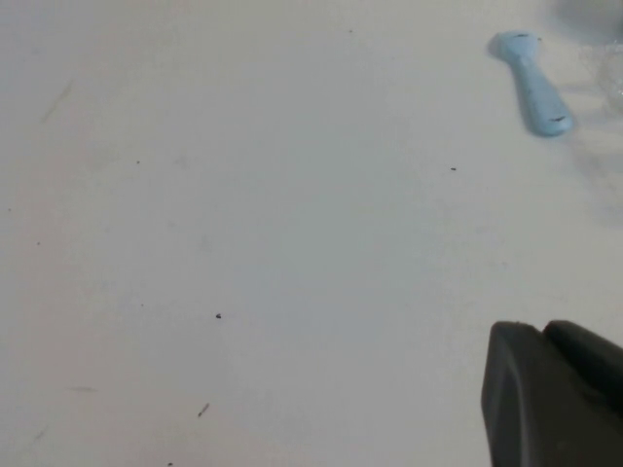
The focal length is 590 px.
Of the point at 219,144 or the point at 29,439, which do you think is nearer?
the point at 29,439

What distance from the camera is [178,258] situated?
0.343 meters

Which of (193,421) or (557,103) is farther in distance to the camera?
(557,103)

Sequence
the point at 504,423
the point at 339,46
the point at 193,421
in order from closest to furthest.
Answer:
the point at 504,423, the point at 193,421, the point at 339,46

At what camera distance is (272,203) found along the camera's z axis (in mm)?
372

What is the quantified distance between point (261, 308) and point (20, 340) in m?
0.125

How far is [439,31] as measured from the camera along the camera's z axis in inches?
21.22

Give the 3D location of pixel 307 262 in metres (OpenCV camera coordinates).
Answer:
(-0.004, 0.013, 0.328)

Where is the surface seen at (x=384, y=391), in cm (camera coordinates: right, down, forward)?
(3.1, 6.7, 26.1)

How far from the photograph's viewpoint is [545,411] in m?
0.079

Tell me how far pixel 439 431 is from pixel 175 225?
0.668 feet

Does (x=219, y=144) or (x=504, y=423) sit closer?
(x=504, y=423)

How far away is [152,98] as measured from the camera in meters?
0.498

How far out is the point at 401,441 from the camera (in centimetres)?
24.3

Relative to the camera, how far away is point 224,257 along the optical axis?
0.339 metres

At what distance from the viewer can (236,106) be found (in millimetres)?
472

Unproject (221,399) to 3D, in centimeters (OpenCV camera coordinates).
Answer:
(-4.1, 7.2, 26.7)

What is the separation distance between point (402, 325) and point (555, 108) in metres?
0.213

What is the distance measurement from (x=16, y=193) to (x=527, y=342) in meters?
0.396

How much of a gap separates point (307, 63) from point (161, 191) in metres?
0.197

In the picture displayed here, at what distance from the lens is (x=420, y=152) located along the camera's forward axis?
39.7 cm

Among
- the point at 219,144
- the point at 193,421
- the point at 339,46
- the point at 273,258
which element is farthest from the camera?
the point at 339,46

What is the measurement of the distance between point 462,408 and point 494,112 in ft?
0.810
